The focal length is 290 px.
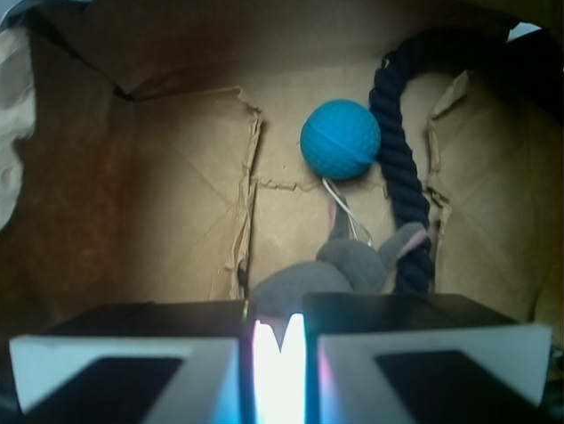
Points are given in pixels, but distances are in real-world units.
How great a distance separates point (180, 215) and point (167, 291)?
0.05 metres

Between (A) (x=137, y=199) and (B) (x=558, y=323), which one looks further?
(A) (x=137, y=199)

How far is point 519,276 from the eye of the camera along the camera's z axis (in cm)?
14.7

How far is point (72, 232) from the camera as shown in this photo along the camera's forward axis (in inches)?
6.26

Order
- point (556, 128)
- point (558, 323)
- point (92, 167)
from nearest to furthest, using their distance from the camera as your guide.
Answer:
point (558, 323) < point (556, 128) < point (92, 167)

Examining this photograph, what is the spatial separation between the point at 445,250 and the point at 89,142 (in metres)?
0.21

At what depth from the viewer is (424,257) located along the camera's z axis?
0.14 metres

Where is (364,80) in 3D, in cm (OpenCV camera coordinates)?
(4.8, -7.7, 17.2)

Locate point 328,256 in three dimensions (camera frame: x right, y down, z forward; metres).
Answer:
(0.023, 0.022, 0.147)

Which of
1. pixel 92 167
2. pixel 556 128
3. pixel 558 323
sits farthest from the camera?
pixel 92 167

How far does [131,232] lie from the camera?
0.18 m

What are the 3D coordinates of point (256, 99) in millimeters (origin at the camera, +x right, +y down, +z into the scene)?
(-16, -70, 182)

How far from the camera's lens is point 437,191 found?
156 mm

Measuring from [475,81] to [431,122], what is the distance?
0.118 ft

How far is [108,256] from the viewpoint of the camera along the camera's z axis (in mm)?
180

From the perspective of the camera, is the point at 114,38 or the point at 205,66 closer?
the point at 114,38

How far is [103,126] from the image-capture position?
0.584ft

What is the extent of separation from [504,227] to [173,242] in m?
0.19

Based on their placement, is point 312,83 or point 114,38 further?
point 312,83

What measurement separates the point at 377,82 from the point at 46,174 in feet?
0.61

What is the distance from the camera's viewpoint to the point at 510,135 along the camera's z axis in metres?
0.15

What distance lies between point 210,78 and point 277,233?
0.353 feet

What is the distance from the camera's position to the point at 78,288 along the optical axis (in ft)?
0.52
